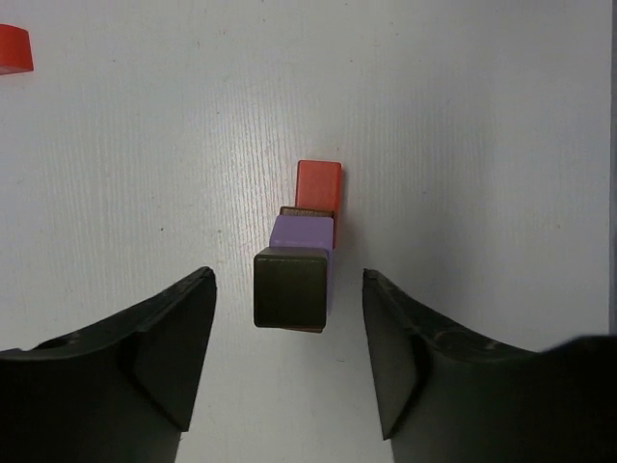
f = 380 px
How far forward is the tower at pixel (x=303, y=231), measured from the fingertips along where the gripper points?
3.8 centimetres
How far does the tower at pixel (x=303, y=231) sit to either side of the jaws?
0.6 centimetres right
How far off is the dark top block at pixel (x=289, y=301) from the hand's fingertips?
0.9 centimetres
